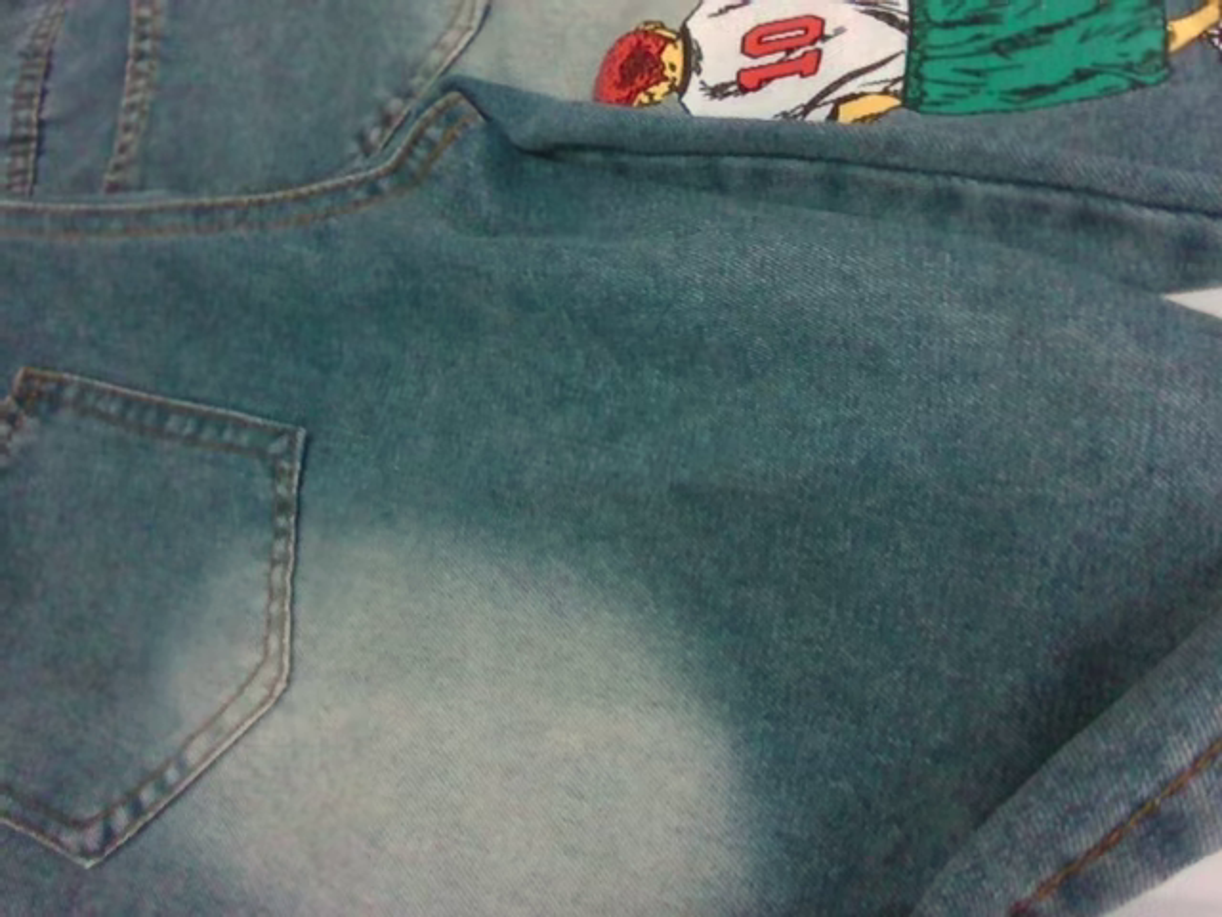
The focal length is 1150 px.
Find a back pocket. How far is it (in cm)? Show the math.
Pixel: (149, 507)
Opposite edges: (126, 840), (153, 396)
Size in pixels = sqrt((153 - 126)^2 + (840 - 396)^2) = 445 px
Physical size ≈ 12.0 cm
Distance from the camera = focal length * physical size / size in pixels = 1150 * 12.0 / 445 = 31.0 cm
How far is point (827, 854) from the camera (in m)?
0.228
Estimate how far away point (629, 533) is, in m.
0.265
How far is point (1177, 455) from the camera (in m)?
0.225
